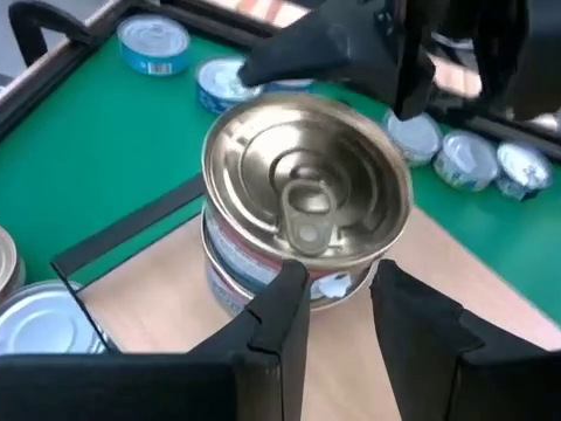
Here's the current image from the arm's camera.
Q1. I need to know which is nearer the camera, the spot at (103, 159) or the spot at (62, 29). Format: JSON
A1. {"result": "spot at (103, 159)"}

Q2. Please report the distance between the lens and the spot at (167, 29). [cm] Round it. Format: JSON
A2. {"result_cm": 51}

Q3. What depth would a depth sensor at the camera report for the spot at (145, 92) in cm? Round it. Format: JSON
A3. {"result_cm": 49}

